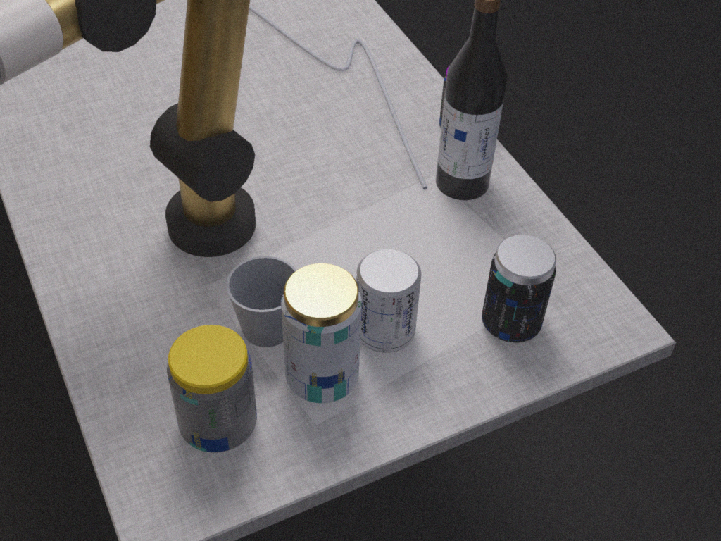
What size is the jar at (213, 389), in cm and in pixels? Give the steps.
Actual span ≈ 14.2 cm
Opposite edges: (201, 326), (225, 450)
Span in the image = √((225 − 201)² + (450 − 326)²) = 126 px
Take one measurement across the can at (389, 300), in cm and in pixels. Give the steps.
Actual span ≈ 12.4 cm
Opposite edges: (389, 249), (389, 351)
Span in the image = 351 − 249 = 102 px
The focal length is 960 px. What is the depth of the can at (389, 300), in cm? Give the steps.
Depth = focal length × actual span ÷ span in the image = 960 × 12.4 ÷ 102 = 116.7 cm
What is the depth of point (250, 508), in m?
1.007
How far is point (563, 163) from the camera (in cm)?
250.2
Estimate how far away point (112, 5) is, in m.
0.965
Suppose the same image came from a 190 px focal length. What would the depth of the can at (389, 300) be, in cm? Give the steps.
Depth = focal length × actual span ÷ span in the image = 190 × 12.4 ÷ 102 = 23.1 cm
